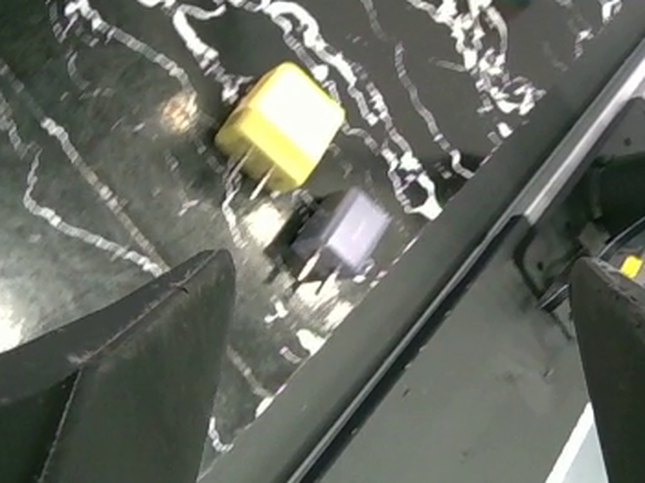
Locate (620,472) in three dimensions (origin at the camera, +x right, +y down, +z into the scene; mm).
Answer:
(50, 39, 117)

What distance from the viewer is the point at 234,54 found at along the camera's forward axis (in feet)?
1.13

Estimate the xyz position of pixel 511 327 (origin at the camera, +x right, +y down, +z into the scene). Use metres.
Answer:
(0.111, 0.051, 0.415)

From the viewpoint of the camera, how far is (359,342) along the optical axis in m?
0.37

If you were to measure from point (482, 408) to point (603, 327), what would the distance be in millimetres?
282

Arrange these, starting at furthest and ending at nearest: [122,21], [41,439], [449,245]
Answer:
[449,245] > [122,21] > [41,439]

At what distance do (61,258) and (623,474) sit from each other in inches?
9.25

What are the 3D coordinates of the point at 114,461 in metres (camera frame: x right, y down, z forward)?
(-0.026, 0.028, 0.097)

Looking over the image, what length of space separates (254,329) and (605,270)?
22.1 cm

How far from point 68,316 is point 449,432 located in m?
0.20

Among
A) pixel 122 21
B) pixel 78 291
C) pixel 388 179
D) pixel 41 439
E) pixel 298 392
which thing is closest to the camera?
pixel 41 439

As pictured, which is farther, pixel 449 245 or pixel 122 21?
pixel 449 245

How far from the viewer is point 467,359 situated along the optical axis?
1.293 feet

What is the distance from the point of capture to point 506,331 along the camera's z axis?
0.41 metres

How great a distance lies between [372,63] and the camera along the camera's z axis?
1.272 feet

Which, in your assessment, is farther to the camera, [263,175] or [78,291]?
[263,175]

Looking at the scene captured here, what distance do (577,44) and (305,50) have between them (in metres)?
0.23

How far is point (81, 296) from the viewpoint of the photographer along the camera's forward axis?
0.971ft

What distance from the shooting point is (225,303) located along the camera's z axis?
0.493 feet

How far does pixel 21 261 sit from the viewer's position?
28.6 cm

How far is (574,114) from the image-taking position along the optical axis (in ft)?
1.61

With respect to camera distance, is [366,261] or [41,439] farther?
[366,261]

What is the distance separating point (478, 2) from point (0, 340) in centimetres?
32.8
